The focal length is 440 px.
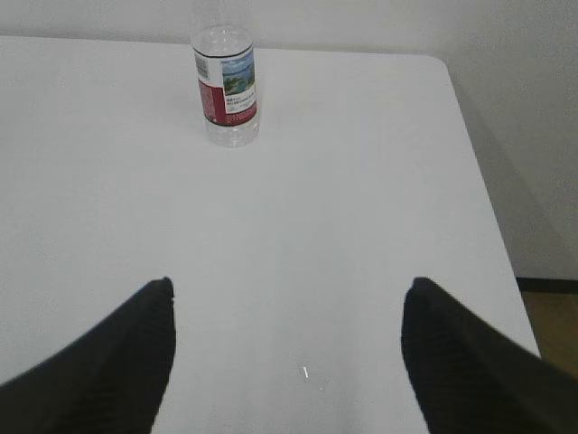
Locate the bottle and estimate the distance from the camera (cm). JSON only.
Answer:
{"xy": [226, 86], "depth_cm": 46.6}

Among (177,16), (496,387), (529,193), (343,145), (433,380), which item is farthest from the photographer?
(529,193)

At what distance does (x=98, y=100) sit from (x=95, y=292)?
288 millimetres

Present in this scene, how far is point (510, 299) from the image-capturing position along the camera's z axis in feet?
1.339

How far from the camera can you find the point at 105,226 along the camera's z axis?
447mm

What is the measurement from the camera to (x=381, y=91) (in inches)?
24.08

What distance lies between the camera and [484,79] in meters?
0.709

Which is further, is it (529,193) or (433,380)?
(529,193)

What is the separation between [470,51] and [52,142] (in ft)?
1.950

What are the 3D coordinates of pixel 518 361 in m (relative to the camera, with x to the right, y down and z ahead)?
(0.039, 0.028, 0.078)

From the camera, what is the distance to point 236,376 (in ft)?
1.163

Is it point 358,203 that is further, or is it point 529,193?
point 529,193

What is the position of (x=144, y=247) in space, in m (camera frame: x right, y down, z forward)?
(-0.142, 0.045, 0.432)

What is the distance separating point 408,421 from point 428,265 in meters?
0.146

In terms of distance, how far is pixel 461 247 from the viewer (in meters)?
0.444

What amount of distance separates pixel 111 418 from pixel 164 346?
0.090 feet

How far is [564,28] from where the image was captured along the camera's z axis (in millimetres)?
635

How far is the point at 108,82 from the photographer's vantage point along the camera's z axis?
60.5cm
